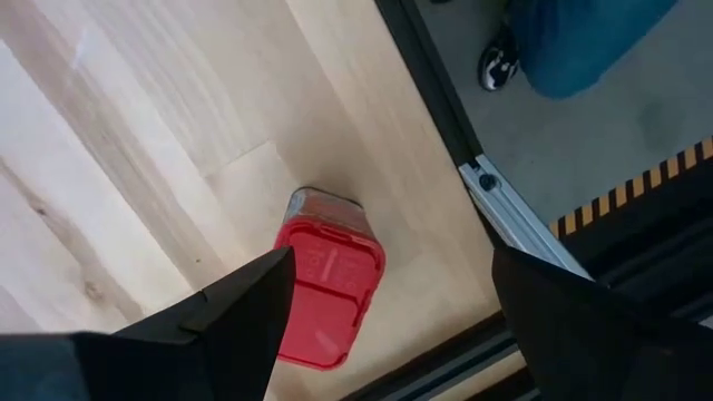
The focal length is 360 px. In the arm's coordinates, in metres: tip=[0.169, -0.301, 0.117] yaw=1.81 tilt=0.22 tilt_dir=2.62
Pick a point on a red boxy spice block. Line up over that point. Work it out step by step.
Red boxy spice block: pixel (325, 230)
Where the gripper would land: (364, 224)
Offset right in the image ≈ -0.017 m
Offset up in the image ≈ 0.001 m
Image right, in the arm's axes = (cos(yaw), sin(yaw)) = (cos(1.81), sin(1.81)) = (-0.237, 0.972)
Image up, in the arm's axes = (-sin(yaw), cos(yaw)) = (-0.972, -0.237)
Move = offset right · image right + offset up · image up = -0.017 · (-0.237, 0.972) + 0.001 · (-0.972, -0.237) = (0.003, -0.017) m
Target = tip + move = (0.169, -0.301) + (0.003, -0.017) = (0.172, -0.318) m
Distance to move = √(0.003² + (-0.017)²) = 0.017 m
Lined up to begin with (within 0.02 m)? 0.017 < 0.02, so yes
